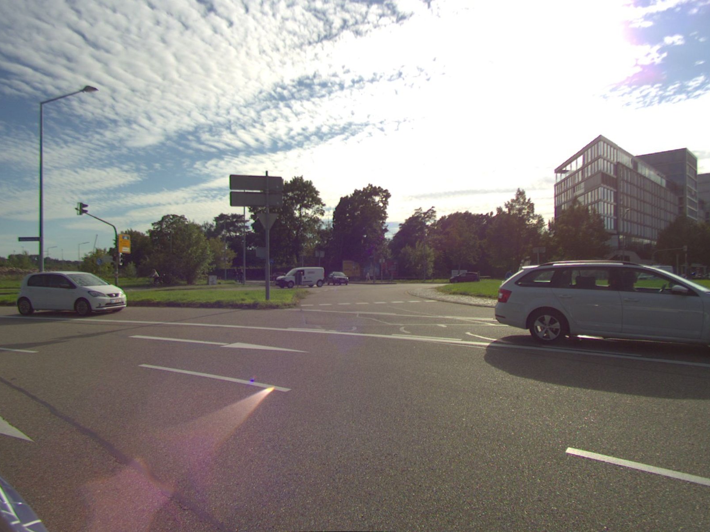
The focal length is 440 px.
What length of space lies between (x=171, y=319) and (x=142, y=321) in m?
0.85

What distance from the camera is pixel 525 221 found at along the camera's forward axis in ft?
208

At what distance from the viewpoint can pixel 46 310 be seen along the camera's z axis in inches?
582

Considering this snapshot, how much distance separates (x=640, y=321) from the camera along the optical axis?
7.28 meters

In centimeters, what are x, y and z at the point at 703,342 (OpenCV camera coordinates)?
(534, 115, 689)

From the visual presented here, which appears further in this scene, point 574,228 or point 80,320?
point 574,228

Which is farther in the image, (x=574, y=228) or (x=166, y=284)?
(x=574, y=228)

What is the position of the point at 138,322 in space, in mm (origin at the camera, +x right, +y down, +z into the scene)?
(-6416, 1627, 13013)

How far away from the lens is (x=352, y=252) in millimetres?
72422

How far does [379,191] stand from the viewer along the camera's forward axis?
72.6 meters

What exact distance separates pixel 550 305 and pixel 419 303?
33.2 feet

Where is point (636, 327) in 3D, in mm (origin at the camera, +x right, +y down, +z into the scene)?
(4594, 984, 7312)

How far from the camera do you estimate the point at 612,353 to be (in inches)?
290

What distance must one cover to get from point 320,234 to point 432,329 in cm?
6830

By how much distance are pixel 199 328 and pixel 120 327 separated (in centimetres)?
229

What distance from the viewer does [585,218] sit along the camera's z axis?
209 ft

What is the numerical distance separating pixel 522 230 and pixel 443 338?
58891 millimetres

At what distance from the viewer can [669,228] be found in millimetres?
79734

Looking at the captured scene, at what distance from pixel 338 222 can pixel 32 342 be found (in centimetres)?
6742

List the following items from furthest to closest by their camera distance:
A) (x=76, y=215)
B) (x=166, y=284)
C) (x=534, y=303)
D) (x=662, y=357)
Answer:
(x=166, y=284), (x=76, y=215), (x=534, y=303), (x=662, y=357)

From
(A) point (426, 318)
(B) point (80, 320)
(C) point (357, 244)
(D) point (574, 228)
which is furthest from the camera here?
(C) point (357, 244)

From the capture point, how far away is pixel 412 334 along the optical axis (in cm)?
973
